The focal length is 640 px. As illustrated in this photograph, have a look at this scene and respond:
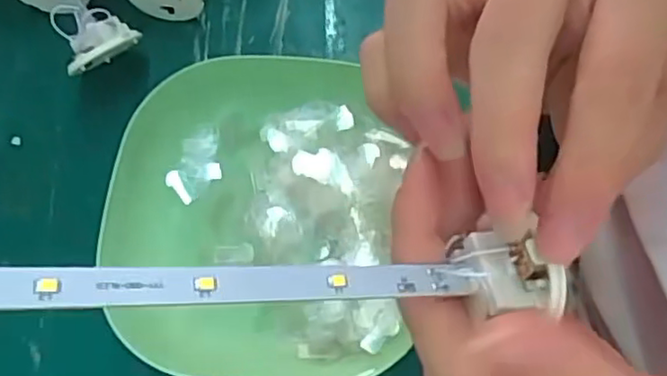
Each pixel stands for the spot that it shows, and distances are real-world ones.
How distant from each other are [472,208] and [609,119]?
5.3 cm

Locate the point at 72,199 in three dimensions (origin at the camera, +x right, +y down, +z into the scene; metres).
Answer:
(-0.126, 0.005, 0.312)

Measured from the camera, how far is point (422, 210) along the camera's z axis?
0.599 feet

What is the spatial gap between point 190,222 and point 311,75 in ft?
0.29

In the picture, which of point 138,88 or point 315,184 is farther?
point 138,88

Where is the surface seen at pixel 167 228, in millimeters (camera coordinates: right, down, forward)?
(-75, 18, 294)

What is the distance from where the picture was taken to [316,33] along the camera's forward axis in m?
0.33

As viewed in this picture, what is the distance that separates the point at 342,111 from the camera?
30.2cm

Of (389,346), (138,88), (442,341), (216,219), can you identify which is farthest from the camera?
(138,88)

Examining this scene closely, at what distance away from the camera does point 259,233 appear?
29.3 centimetres

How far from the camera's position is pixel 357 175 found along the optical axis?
290mm

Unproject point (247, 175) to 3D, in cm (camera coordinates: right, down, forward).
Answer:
(-4.1, -0.6, 30.5)

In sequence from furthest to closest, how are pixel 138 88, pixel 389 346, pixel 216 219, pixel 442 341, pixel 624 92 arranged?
pixel 138 88, pixel 216 219, pixel 389 346, pixel 442 341, pixel 624 92

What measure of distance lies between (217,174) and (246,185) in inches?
0.62

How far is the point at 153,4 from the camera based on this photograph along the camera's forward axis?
1.073 feet

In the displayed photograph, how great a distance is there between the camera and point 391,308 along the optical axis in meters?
0.27

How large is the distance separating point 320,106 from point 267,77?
0.093ft

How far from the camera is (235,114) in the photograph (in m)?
0.31

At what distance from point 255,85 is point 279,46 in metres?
0.04

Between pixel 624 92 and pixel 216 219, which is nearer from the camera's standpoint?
pixel 624 92

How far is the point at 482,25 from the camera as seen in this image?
165 millimetres

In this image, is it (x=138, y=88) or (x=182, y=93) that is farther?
(x=138, y=88)

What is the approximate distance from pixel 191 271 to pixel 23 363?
0.580 feet
